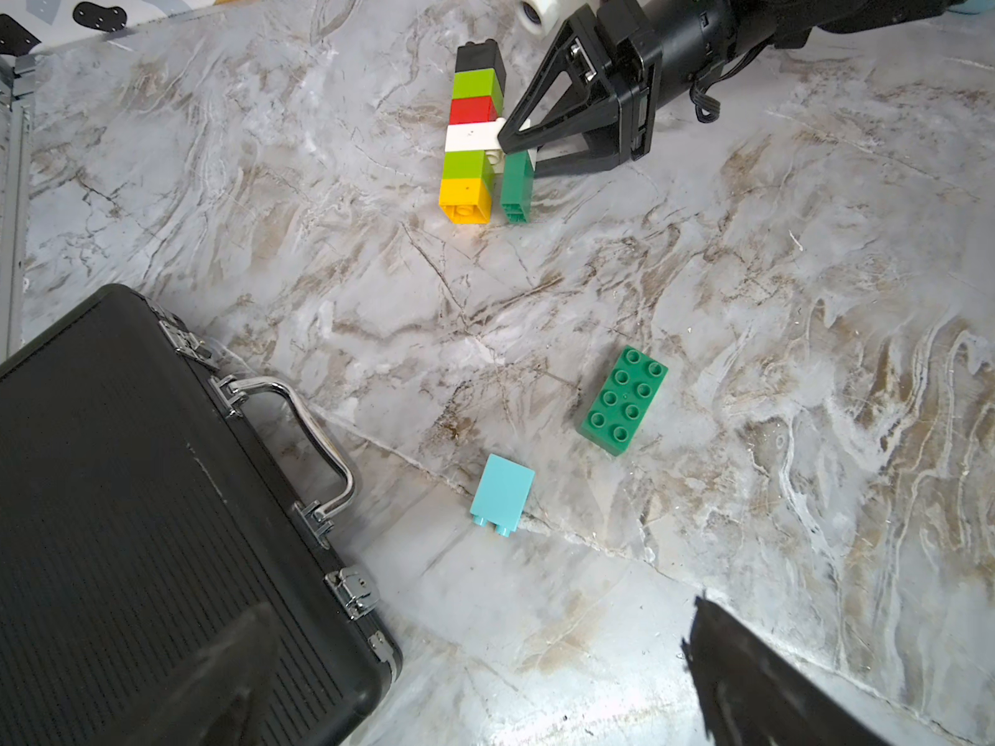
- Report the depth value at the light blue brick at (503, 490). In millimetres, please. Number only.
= 270
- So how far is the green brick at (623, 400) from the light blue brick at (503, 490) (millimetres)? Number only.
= 97
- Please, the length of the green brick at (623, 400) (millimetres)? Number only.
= 67
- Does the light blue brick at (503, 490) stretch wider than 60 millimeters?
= no
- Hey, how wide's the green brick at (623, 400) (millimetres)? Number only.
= 31
